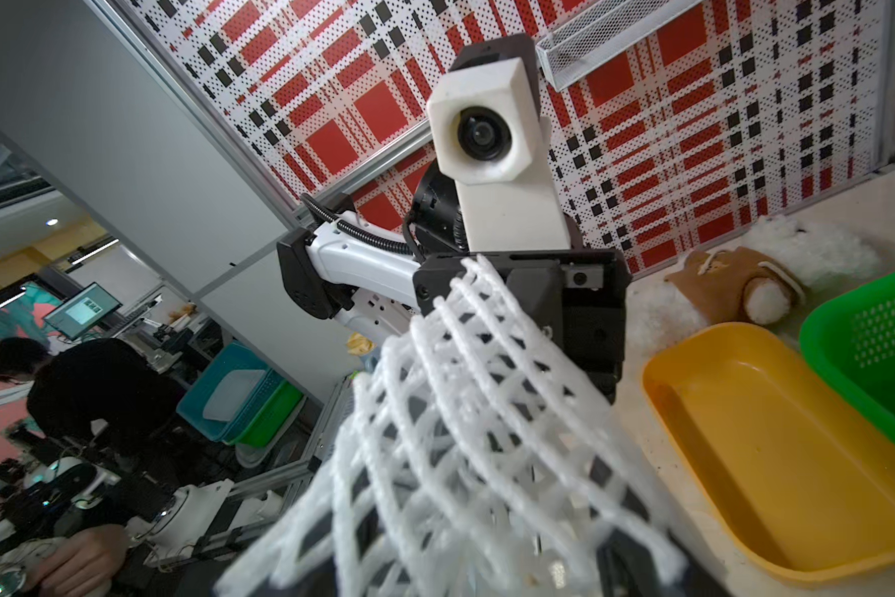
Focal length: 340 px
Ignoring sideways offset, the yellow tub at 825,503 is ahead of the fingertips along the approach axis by 14.7 centimeters.
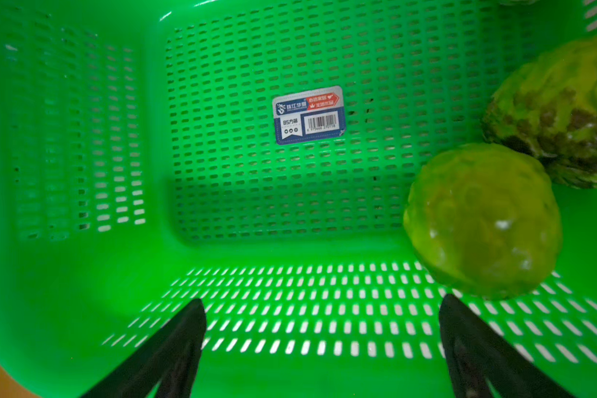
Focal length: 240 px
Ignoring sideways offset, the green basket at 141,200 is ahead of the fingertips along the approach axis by 10.9 centimeters.
